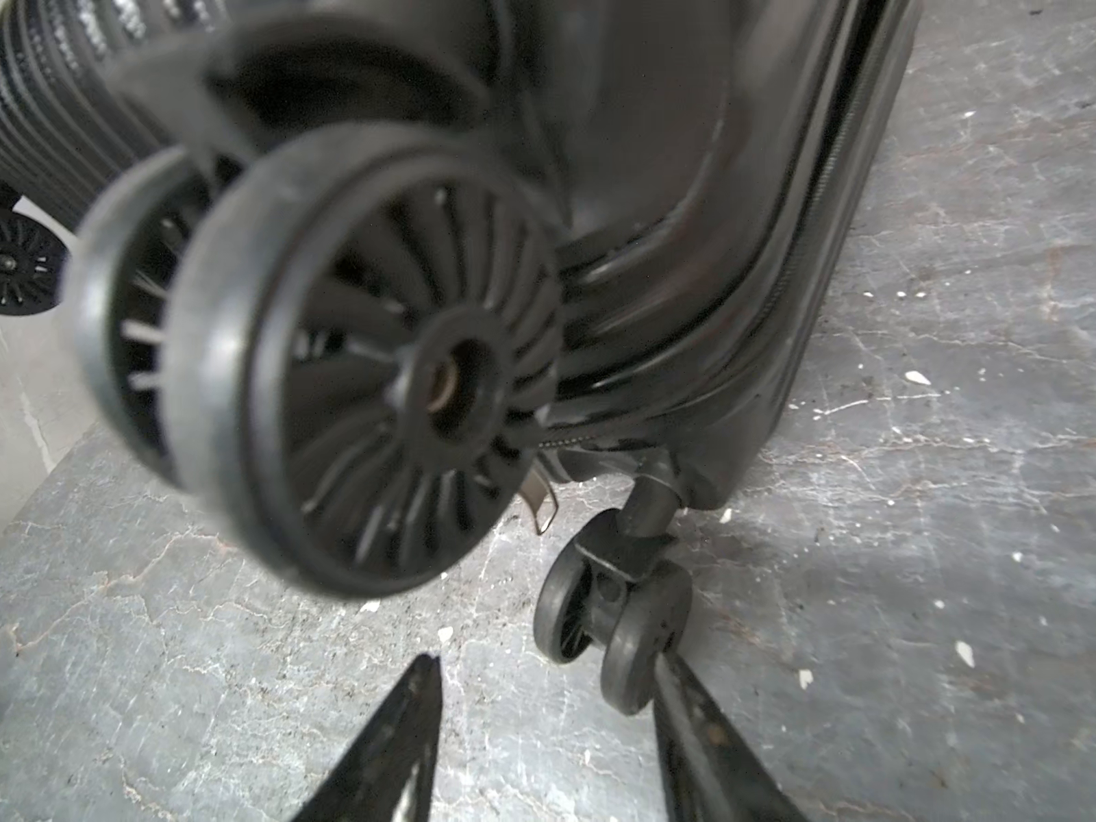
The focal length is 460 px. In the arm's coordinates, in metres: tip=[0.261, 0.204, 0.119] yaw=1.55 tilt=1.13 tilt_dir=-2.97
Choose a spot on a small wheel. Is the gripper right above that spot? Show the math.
Small wheel: pixel (620, 625)
Spot straight below the gripper: (631, 706)
Gap right in the image: about 0.001 m
Gap up in the image: about 0.020 m
Image right, in the arm's axes = (cos(yaw), sin(yaw)) = (cos(1.55), sin(1.55)) = (0.021, 1.000)
Image up, in the arm's axes = (-sin(yaw), cos(yaw)) = (-1.000, 0.021)
Move = gap right * image right + gap up * image up = 0.001 * (0.021, 1.000) + 0.020 * (-1.000, 0.021) = (-0.020, 0.001) m
Goal = tip + move = (0.261, 0.204) + (-0.020, 0.001) = (0.241, 0.205) m
Length of the move = sqrt((-0.020)^2 + 0.001^2) = 0.02002 m
Lined up (within 0.02 m)? 0.02002 >= 0.02, so no
